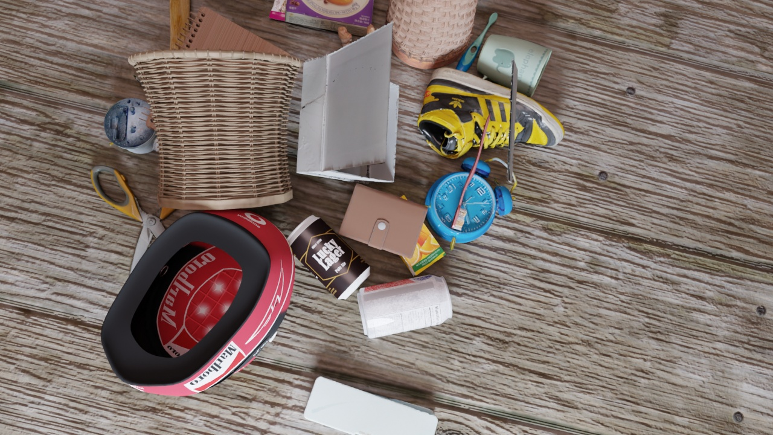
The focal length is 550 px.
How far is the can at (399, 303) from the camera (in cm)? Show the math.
Opposite edges: (359, 313), (450, 295)
Real span parallel to the image plane ≈ 14.3 cm
Span in pixels = sqrt((450 - 359)^2 + (313 - 295)^2) = 93 px
Depth = focal length * real span / span in pixels = 550 * 14.3 / 93 = 84.6 cm
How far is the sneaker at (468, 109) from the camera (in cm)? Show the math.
Opposite edges: (423, 96), (563, 137)
Real span parallel to the image plane ≈ 23.6 cm
Span in pixels = sqrt((563 - 423)^2 + (137 - 96)^2) = 146 px
Depth = focal length * real span / span in pixels = 550 * 23.6 / 146 = 88.9 cm
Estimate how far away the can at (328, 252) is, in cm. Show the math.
Opposite edges: (297, 226), (358, 287)
Real span parallel to the image plane ≈ 13.5 cm
Span in pixels = sqrt((358 - 297)^2 + (287 - 226)^2) = 86 px
Depth = focal length * real span / span in pixels = 550 * 13.5 / 86 = 86.3 cm
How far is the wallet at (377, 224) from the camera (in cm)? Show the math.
Opposite edges: (347, 208), (420, 233)
Real span parallel to the image plane ≈ 12.0 cm
Span in pixels = sqrt((420 - 347)^2 + (233 - 208)^2) = 77 px
Depth = focal length * real span / span in pixels = 550 * 12.0 / 77 = 85.7 cm
